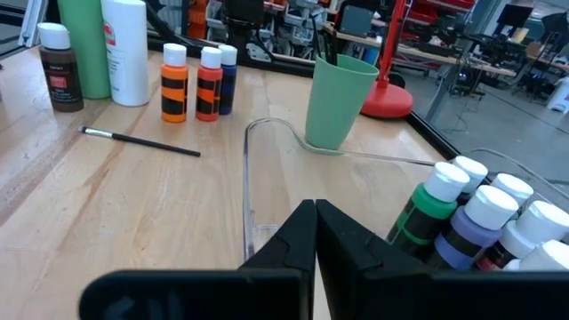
Of pixel <209, 64> and pixel <348, 294>, which is a longer way from the camera?
Pixel <209, 64>.
Has pixel <156, 210> got more than 20 inches of space between it and the camera? True or false?
False.
From the camera, how far is pixel <551, 67>?
156.6 inches.
